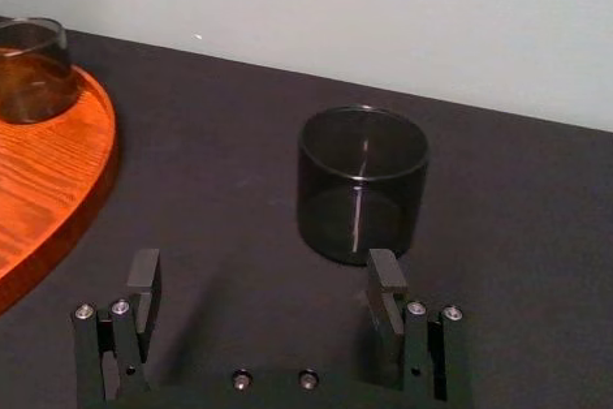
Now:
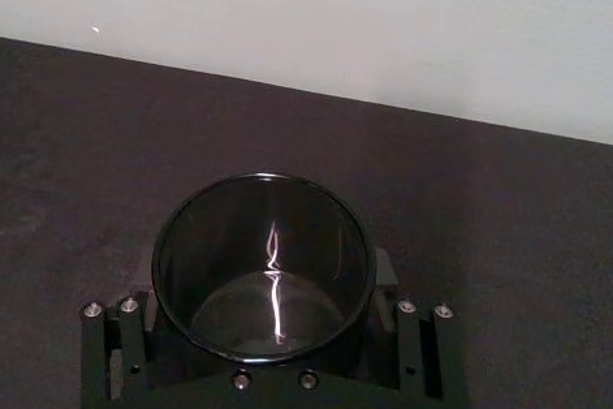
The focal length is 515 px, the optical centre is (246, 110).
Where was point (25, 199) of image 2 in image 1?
[165, 133]
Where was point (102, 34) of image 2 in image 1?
[202, 40]
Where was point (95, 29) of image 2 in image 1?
[198, 36]
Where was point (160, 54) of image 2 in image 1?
[248, 55]
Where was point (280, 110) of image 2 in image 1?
[338, 93]
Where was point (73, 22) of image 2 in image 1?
[184, 29]
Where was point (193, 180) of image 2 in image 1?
[281, 128]
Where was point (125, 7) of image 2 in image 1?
[227, 18]
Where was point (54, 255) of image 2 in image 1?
[192, 162]
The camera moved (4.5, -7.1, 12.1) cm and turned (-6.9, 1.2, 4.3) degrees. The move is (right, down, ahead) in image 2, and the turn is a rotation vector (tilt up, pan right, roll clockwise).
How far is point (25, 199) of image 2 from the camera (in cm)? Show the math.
Match in image 1: (165, 133)
Lens distortion: small
Corrected for the turn = (165, 133) rotated by (6.9, -1.2, -4.3) degrees = (153, 77)
Disparity in x = 153 - 25 = 128 px
Pixels from centre = 153 - 246 = -93 px
Depth = (focal length * move right - pixels from centre * move ahead) / disparity = (515 * 4.5 - (-93) * 12.1) / 128 = (2317.5 - (-1125.3)) / 128 = 3442.8 / 128 = 26.9 cm
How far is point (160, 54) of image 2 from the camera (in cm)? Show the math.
Match in image 1: (248, 55)
Lens distortion: small
Corrected for the turn = (248, 55) rotated by (6.9, -1.2, -4.3) degrees = (231, -8)
Disparity in x = 231 - 160 = 71 px
Pixels from centre = 231 - 246 = -15 px
Depth = (focal length * move right - pixels from centre * move ahead) / disparity = (515 * 4.5 - (-15) * 12.1) / 71 = (2317.5 - (-181.5)) / 71 = 2499 / 71 = 35.2 cm
